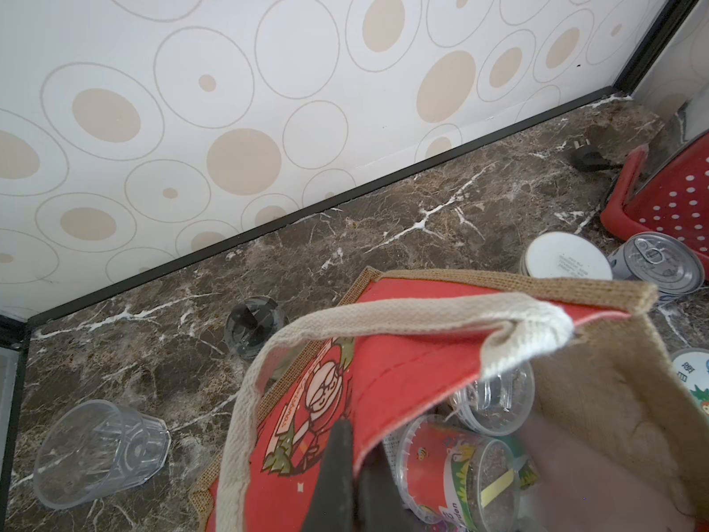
is the black-topped shaker at (254,325) further away than 50 centimeters from cam
Answer:
Nope
Guess how far point (207,380) is from the lens.
Answer:
Approximately 39.0 centimeters
How much deeper does point (84,280) sit in the image than point (32,502)?
Answer:
Approximately 12.7 centimeters
How much distance lies between point (141,243) and the black-topped shaker at (254,325), point to point?
Answer:
Approximately 29.6 centimeters
How far does the camera sit from point (141,243)?
Answer:
Approximately 46.1 centimeters
Depth estimate for point (141,112), please.
Answer:
Approximately 33.5 centimeters
How far is point (617,89) beyond point (92,264) as seen from the camera?
Answer:
Approximately 16.7 centimeters
Not the pixel distance, the real one: how far is point (32,502) from point (207,380)?
Answer:
Approximately 21.9 centimeters
